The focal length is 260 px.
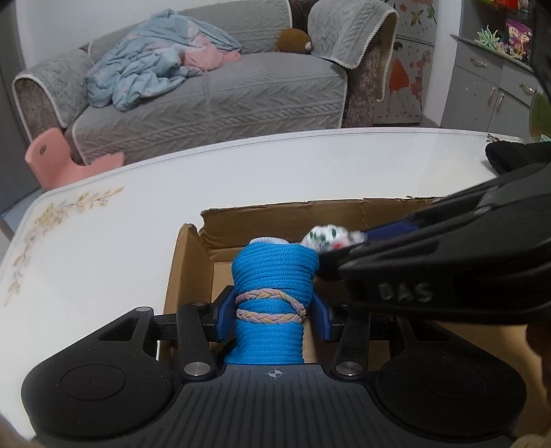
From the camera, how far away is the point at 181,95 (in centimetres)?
82.9

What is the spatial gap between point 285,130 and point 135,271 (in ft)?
3.11

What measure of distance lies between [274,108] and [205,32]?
67.8cm

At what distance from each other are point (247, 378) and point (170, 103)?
1000 millimetres

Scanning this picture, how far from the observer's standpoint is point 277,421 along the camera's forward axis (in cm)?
4.3

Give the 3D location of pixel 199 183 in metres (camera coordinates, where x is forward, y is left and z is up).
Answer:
(0.281, 0.086, 0.057)

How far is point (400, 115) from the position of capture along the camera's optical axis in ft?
4.39

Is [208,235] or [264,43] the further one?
[264,43]

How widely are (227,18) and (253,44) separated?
0.742ft

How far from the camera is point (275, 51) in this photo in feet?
3.91

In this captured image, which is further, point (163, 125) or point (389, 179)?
point (163, 125)

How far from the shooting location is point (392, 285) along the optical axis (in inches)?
2.82

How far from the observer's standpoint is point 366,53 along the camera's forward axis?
838 millimetres

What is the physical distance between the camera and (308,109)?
0.97 m

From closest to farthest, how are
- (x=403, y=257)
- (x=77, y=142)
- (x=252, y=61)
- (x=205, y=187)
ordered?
(x=403, y=257) → (x=205, y=187) → (x=77, y=142) → (x=252, y=61)

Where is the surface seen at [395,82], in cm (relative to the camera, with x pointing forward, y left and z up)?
(116.5, -68.9, 86.2)

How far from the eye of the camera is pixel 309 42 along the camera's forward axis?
41.99 inches

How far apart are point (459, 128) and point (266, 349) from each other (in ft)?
5.27

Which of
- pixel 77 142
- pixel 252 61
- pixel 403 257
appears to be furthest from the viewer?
pixel 252 61

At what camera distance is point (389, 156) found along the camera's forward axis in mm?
308

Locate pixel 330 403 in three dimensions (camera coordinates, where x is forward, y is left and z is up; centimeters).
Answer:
(4.8, -1.3, -3.9)

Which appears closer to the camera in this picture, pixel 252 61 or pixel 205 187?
pixel 205 187

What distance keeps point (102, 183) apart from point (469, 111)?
1601 mm
